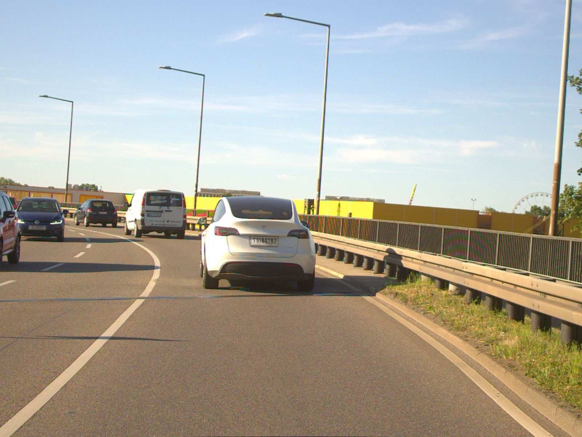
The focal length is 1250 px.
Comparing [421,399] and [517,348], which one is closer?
[421,399]

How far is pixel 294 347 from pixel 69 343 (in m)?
2.38

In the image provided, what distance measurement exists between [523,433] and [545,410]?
2.73ft

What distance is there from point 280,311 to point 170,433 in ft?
29.7

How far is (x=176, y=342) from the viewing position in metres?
13.6

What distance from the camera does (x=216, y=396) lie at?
9.88 metres

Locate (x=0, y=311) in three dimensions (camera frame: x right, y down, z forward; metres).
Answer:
(-3.87, 1.23, 16.54)

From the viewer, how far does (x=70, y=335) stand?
14.0 meters

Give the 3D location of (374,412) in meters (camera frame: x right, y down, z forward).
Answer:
(0.62, 1.43, 9.23)

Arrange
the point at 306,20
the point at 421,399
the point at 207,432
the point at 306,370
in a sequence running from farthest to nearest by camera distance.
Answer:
the point at 306,20, the point at 306,370, the point at 421,399, the point at 207,432

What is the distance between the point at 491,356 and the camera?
1193 centimetres

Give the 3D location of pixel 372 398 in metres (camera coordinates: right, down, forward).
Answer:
(0.64, 1.41, 9.79)

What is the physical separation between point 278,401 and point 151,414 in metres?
1.13

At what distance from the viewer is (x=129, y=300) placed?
18.6m

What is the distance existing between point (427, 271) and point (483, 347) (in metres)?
7.28

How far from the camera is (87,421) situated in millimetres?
8604

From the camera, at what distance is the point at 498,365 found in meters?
11.6

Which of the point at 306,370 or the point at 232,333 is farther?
the point at 232,333

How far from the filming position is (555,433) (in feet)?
28.0

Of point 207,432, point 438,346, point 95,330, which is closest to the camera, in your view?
point 207,432

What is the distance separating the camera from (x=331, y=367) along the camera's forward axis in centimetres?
1167

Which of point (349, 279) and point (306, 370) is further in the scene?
point (349, 279)

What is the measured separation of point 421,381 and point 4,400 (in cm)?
361
